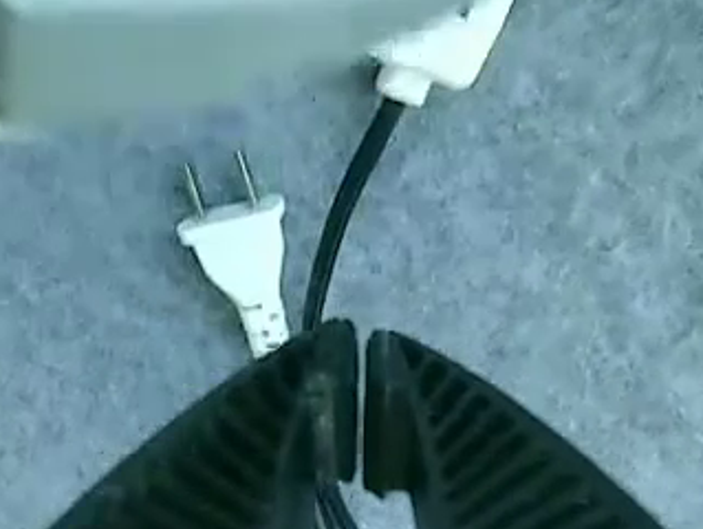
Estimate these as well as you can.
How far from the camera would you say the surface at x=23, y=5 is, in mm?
Around 95 mm.
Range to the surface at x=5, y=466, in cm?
Around 26.7 cm.
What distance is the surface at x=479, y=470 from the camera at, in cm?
Roughly 10.6 cm from the viewpoint.
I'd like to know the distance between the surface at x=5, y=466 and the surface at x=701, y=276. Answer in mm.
My estimate is 181 mm.
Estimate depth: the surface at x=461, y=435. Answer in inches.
Maybe 4.4 in.
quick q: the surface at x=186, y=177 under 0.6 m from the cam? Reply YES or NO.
YES.
